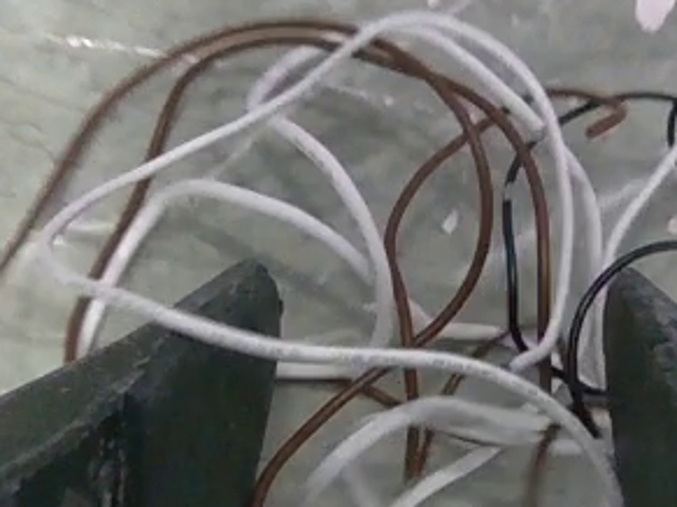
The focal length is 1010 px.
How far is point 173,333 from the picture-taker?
11.7cm

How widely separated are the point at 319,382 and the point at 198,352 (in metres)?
0.07

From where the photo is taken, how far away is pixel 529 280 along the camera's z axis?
0.19 m

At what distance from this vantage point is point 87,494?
8.4 cm

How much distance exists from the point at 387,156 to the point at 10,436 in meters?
0.11

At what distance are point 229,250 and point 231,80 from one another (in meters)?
0.03

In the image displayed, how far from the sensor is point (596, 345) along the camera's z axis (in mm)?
191

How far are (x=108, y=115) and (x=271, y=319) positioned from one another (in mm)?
53

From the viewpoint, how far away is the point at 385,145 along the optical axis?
0.18 meters

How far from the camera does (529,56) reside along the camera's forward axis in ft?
0.62

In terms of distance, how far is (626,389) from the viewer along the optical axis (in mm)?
125

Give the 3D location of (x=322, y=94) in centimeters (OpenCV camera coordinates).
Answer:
(-0.2, -2.9, 18.4)

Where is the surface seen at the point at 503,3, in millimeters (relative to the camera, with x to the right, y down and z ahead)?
(32, -48, 189)

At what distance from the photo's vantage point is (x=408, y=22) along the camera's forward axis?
0.19 meters

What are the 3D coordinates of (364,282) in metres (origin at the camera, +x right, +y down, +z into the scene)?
(0.005, 0.005, 0.185)

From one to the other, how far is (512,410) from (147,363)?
0.323 feet

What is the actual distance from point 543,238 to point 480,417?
36 mm

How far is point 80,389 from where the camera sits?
0.330 feet
